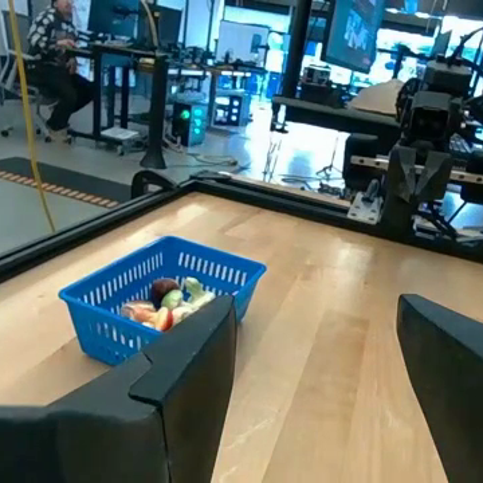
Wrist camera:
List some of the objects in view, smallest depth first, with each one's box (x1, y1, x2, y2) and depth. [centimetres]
blue plastic basket: [59, 236, 266, 365], 35.2 cm
toy vegetable: [121, 301, 156, 325], 36.6 cm
toy vegetable: [161, 290, 184, 310], 39.6 cm
toy vegetable: [152, 278, 180, 306], 41.6 cm
computer monitor: [322, 0, 385, 74], 132.7 cm
hanging patterned shirt: [28, 7, 78, 66], 358.3 cm
black standing desk: [70, 43, 168, 169], 365.7 cm
black computer tower: [172, 102, 208, 146], 437.8 cm
computer monitor: [215, 20, 270, 66], 449.7 cm

